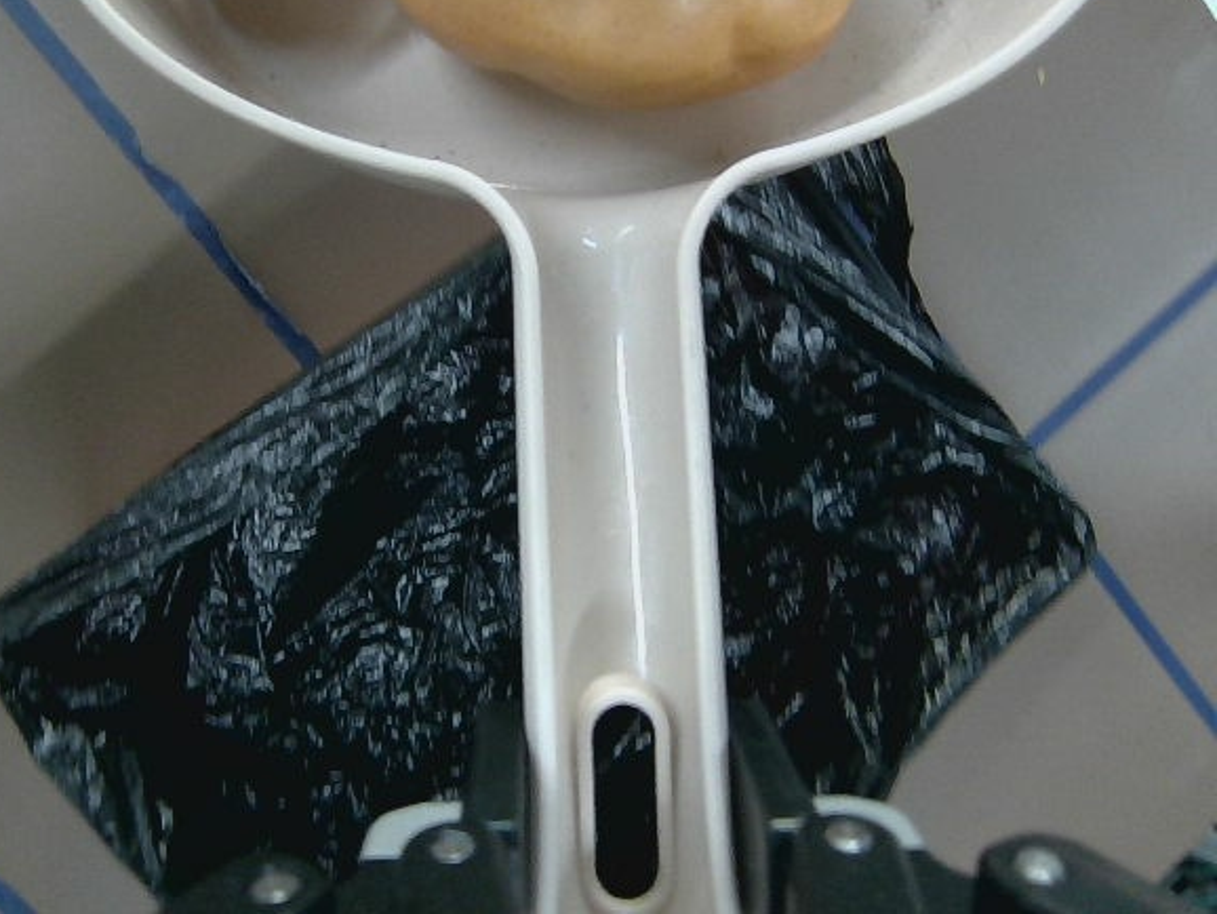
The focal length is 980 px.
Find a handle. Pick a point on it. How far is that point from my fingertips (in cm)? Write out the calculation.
Where the fingertips would meet: pixel (619, 761), depth ≈ 16.0 cm
Handle: pixel (611, 371), depth ≈ 16.2 cm
Ahead = object depth − fingertip depth = 16.2 − 16.0 = 0.2 cm
Right of the fingertips ≈ -0.1 cm
Down from the fingertips ≈ -6.4 cm
Total distance = √(ahead² + right² + down²) = √(0.2² + (-0.1)² + (-6.4)²) = 6.4 cm
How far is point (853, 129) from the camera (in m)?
0.169
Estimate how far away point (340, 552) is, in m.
0.314
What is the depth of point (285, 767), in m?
0.314
